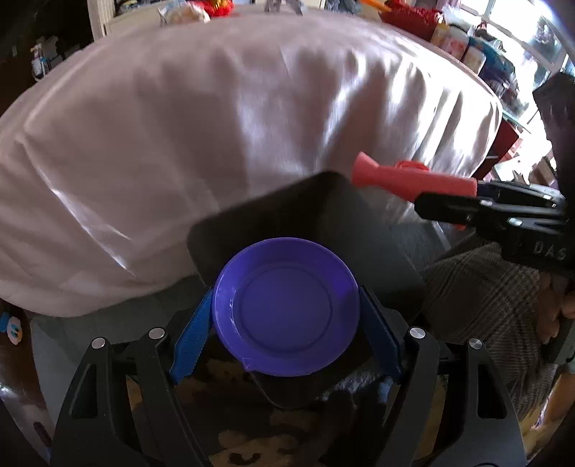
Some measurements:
the point at (346,359) depth estimate (cm) ... 15.9
measured depth of the point at (384,328) (cm) ... 7.5
deeper object, the point at (201,225) vs the point at (244,377) ... point at (244,377)
real distance the point at (244,377) to the point at (477,242) (cm) ... 38.4
the point at (410,236) camera depth (cm) ... 49.4
straight-line distance the point at (384,328) to the point at (346,359) (cm) ... 11.0
camera-to-point at (477,242) distance (cm) ... 20.4
depth reading for the point at (351,246) (cm) ... 21.1
